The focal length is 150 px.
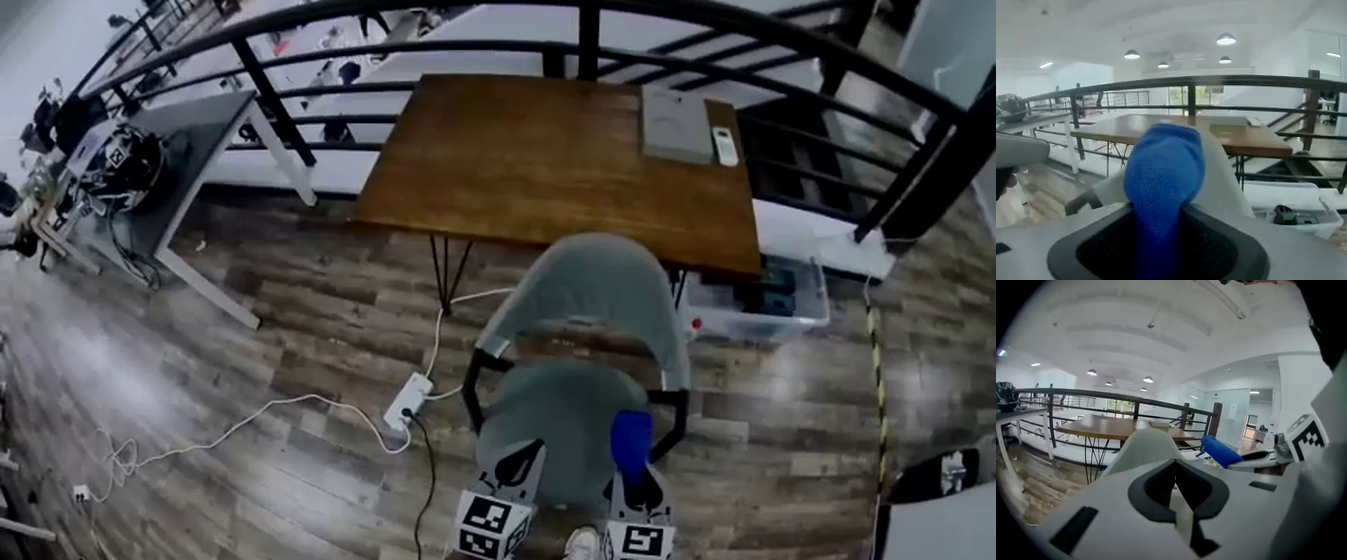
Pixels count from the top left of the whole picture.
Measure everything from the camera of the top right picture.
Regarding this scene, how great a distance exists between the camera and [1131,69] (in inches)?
234.18

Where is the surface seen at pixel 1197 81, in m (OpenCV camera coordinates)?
(0.191, -0.419, 1.061)

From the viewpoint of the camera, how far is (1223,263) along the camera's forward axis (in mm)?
65

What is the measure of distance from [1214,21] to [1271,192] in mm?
4954

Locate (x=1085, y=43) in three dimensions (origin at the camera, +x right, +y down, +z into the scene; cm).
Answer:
(-271.5, -305.6, 393.9)

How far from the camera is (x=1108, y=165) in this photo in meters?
1.669

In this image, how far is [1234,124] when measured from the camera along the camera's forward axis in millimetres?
741

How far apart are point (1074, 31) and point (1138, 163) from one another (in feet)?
17.693

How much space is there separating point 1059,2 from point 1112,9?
1.424 meters

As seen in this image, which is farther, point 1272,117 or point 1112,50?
point 1112,50

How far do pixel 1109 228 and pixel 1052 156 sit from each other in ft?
8.055

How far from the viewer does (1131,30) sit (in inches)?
173.75

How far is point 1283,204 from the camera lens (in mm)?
1012

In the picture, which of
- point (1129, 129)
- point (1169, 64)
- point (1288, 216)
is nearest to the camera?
point (1129, 129)

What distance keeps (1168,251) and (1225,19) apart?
18.057ft

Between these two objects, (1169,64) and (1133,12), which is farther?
(1169,64)

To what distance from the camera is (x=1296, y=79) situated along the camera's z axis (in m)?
0.856

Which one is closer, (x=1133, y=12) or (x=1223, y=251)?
(x=1223, y=251)

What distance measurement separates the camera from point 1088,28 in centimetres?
376.9

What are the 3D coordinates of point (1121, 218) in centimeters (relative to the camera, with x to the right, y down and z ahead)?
(-2.9, 4.7, 8.3)

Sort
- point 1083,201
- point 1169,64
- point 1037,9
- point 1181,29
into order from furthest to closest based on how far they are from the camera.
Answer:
point 1169,64, point 1181,29, point 1037,9, point 1083,201

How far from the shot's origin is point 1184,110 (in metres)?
1.220

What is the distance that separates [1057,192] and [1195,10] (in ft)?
16.837
